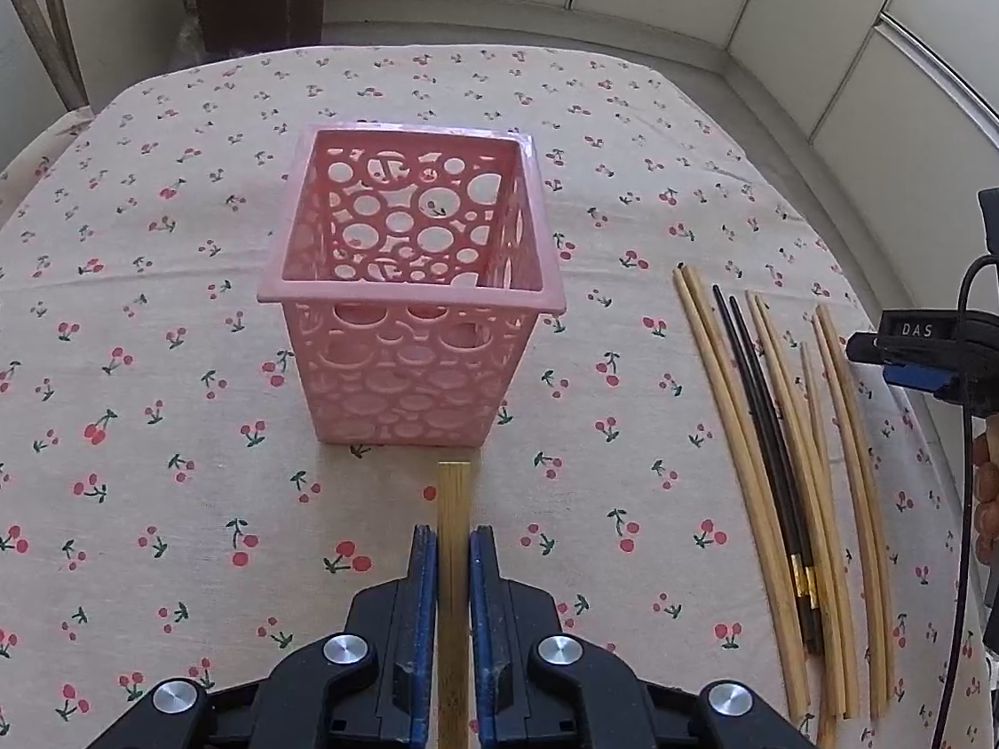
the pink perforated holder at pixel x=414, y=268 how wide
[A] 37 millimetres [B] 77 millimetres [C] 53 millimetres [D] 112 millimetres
[B] 77 millimetres
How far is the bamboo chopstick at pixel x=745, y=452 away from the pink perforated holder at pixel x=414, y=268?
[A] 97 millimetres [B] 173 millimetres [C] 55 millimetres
[B] 173 millimetres
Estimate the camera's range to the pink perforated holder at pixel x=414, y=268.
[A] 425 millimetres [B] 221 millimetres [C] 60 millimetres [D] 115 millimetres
[B] 221 millimetres
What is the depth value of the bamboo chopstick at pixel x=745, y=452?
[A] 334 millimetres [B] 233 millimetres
[B] 233 millimetres
